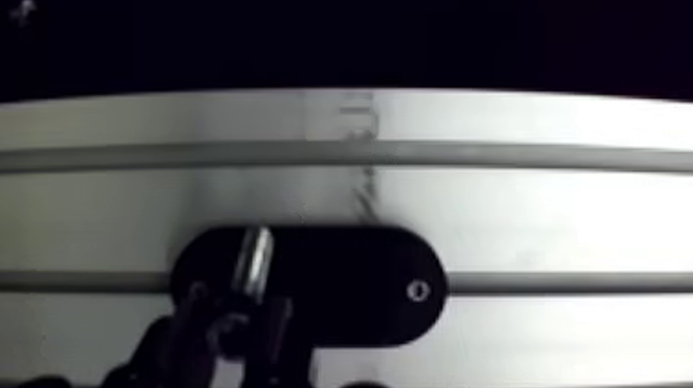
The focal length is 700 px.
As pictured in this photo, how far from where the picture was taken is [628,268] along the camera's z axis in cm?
26.5

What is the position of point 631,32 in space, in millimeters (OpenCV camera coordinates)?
(110, -65, 252)

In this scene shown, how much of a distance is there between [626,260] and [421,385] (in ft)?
0.318

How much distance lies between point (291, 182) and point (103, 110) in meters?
0.079

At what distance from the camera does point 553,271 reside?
0.267 metres

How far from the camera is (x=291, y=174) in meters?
0.262

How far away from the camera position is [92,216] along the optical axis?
267 mm

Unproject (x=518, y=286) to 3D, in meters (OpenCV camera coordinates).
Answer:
(0.069, 0.036, 0.274)

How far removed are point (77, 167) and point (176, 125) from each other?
0.046m

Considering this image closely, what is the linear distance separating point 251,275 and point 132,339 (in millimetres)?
114

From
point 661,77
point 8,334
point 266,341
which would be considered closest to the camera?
point 266,341

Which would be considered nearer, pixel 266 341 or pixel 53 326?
pixel 266 341

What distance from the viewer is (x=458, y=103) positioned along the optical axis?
0.845 ft

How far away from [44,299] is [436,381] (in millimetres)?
166

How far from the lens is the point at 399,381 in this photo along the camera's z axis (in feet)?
0.900

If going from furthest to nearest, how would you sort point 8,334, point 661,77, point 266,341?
point 8,334
point 661,77
point 266,341

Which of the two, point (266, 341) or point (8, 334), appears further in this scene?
point (8, 334)

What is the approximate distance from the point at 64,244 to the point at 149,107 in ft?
0.217

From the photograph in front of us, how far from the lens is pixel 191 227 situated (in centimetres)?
26.6

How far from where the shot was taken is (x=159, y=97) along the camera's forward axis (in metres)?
0.259

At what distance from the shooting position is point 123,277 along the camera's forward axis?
10.91 inches

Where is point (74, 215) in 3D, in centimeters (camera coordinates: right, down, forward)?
(-10.9, 0.7, 26.7)
